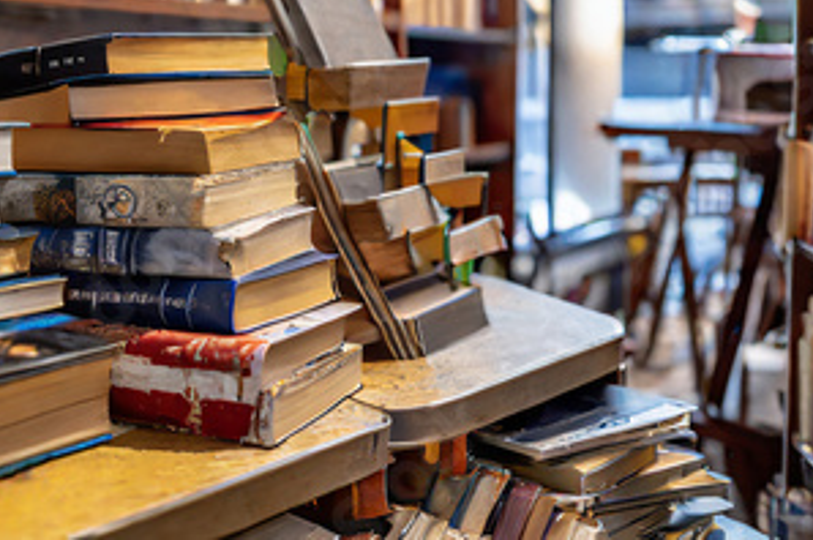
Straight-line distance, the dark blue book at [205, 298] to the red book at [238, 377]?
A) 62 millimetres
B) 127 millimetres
A
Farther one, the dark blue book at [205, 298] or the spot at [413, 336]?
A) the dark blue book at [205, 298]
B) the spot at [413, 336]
B
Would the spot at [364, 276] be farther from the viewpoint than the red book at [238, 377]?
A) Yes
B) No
A
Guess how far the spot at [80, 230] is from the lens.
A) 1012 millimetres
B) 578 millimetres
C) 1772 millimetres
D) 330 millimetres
A
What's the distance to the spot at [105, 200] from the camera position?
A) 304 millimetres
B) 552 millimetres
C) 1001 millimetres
C
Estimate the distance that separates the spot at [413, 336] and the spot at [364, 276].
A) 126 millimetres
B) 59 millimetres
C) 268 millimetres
B
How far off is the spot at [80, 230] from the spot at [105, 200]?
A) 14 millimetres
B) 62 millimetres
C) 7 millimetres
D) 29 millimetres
D
